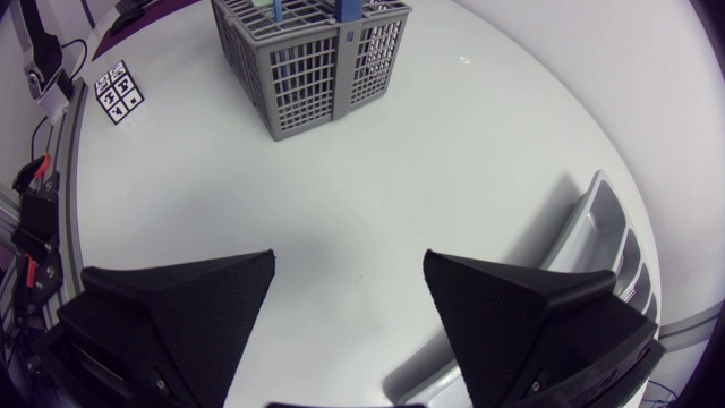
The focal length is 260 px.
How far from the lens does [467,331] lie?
68 mm

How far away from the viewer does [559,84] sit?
40.1 cm

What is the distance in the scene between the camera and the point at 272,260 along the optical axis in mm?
100

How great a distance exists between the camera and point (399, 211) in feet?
0.750

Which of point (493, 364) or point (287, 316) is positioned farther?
point (287, 316)

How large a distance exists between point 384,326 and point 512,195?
0.197 meters

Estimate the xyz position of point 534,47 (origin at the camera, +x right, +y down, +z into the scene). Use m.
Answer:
(0.436, -0.346, 0.431)

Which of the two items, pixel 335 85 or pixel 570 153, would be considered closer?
pixel 335 85

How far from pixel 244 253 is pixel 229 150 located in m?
0.109

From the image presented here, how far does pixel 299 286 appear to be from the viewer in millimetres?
192

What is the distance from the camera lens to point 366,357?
171mm

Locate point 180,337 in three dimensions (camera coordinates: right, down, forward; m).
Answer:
(-0.039, 0.033, 0.042)

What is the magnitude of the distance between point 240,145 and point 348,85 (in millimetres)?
123

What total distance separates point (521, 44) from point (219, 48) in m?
0.655

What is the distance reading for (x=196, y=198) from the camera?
8.43 inches

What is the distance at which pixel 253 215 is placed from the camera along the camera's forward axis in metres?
0.214

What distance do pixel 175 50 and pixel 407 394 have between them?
1.826 ft

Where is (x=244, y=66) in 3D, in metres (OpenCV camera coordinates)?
(-0.103, -0.119, 0.210)

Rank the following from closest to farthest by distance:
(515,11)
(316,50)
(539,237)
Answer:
(316,50) → (539,237) → (515,11)

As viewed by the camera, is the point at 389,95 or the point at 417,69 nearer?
the point at 389,95

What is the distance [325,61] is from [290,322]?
209 millimetres

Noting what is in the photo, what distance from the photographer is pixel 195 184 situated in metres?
0.221

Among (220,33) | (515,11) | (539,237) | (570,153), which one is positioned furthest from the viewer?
(515,11)
